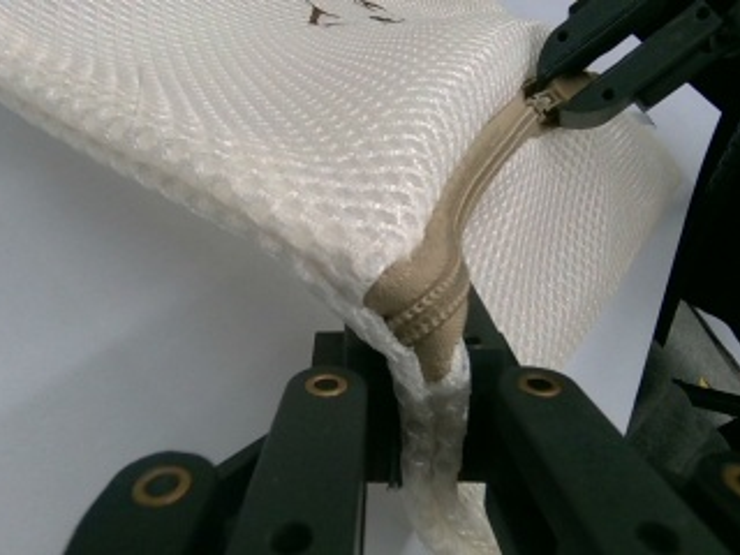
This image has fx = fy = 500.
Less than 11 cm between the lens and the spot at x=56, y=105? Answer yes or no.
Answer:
Yes.
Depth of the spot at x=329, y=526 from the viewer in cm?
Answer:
4.6 cm.
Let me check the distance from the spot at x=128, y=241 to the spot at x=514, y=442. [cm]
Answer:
9.8 cm.
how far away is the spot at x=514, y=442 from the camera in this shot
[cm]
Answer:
6.1 cm.
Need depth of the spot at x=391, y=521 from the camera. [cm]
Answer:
9.8 cm.
